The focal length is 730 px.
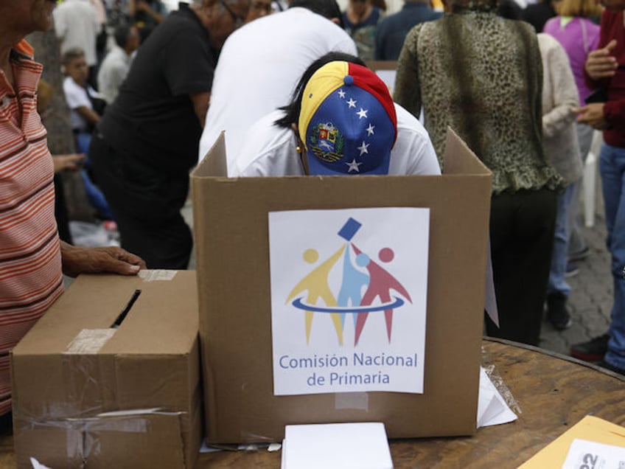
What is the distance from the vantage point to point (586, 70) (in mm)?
2934

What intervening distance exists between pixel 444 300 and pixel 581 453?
1.11 feet

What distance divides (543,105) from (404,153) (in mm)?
1763

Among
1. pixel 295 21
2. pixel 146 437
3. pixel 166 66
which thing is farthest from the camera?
pixel 166 66

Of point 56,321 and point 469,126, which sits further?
point 469,126

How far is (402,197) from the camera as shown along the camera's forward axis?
1.14 metres

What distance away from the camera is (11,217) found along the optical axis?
127cm

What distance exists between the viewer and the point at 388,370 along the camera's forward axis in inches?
47.6

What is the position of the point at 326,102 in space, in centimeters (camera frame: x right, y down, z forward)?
(3, -26, 141)

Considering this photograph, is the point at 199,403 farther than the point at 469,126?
No

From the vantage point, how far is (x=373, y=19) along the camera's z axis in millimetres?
6055

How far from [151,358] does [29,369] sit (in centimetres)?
19

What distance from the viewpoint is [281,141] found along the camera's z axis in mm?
1707

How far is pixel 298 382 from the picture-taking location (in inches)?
47.6

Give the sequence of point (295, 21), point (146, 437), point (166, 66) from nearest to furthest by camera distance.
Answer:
point (146, 437), point (295, 21), point (166, 66)

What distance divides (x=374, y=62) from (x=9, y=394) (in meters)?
2.37

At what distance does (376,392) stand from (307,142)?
52cm

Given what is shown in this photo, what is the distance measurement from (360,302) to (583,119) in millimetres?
2056

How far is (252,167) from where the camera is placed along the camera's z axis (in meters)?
1.70

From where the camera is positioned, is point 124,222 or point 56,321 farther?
point 124,222

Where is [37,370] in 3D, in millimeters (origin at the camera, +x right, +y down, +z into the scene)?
(-424, 209, 1122)

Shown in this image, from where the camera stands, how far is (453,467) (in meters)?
1.19

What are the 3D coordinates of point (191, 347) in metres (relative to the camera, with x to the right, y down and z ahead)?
(-0.19, 0.18, 1.14)
